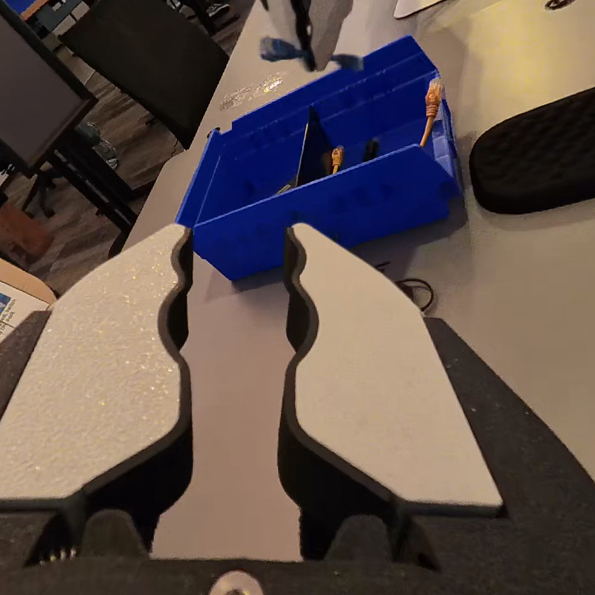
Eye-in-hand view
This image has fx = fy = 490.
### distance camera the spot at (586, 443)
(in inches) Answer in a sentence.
The spot at (586, 443) sits 12.9 inches from the camera.

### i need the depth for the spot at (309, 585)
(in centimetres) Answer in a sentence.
The estimated depth of the spot at (309, 585) from the camera is 5.4 centimetres.

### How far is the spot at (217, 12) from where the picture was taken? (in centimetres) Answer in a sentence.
From where the picture was taken, the spot at (217, 12) is about 454.9 centimetres away.

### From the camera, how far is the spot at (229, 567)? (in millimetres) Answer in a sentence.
The spot at (229, 567) sits 54 millimetres from the camera.

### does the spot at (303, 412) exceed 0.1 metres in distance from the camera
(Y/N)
N

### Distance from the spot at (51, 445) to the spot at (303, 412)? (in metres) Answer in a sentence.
The estimated distance from the spot at (51, 445) to the spot at (303, 412) is 0.037 metres.

